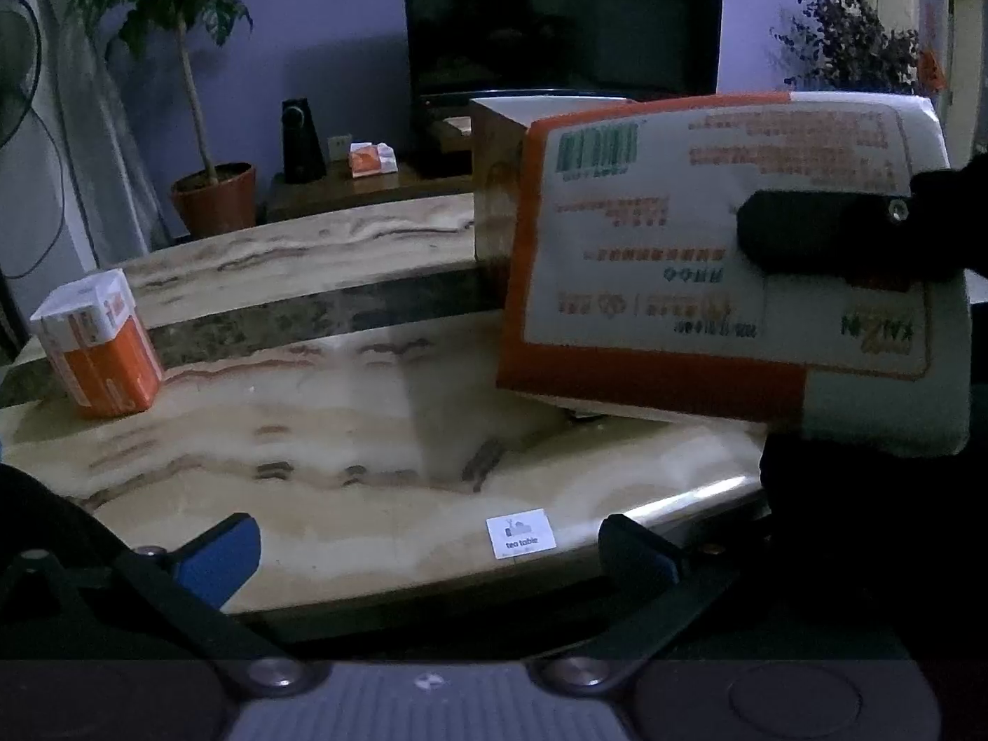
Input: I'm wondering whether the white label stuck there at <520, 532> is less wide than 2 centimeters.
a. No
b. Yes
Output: a
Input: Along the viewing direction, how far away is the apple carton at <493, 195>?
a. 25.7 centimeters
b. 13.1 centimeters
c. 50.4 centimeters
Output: c
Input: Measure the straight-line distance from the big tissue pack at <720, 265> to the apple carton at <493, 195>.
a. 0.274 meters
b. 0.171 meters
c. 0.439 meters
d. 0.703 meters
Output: c
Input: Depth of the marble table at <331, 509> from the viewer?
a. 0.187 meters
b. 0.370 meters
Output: b
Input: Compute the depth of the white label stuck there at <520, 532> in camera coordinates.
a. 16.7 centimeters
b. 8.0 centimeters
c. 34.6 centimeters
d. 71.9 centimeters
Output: c
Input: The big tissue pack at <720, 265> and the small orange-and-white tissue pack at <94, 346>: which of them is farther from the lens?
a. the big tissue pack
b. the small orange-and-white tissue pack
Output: b
